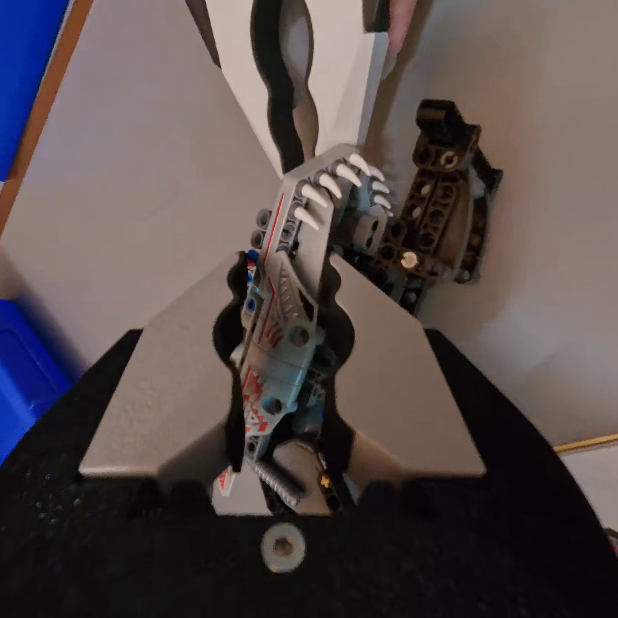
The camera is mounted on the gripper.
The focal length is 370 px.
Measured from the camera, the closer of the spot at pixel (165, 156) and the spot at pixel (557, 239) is the spot at pixel (557, 239).
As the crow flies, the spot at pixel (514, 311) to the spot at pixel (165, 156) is 23.0 centimeters.
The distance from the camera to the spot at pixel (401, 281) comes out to 14.1 centimeters.
